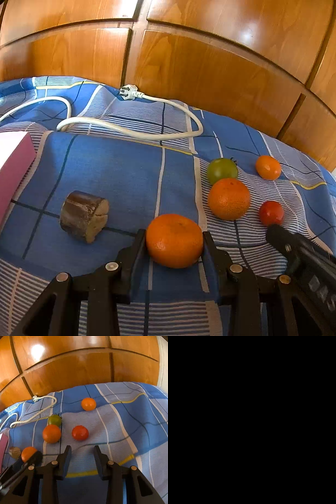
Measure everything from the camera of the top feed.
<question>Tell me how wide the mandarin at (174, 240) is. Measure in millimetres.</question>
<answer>Around 37 millimetres, I'd say.</answer>
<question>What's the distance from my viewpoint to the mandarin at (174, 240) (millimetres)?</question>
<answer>Estimated at 98 millimetres.</answer>
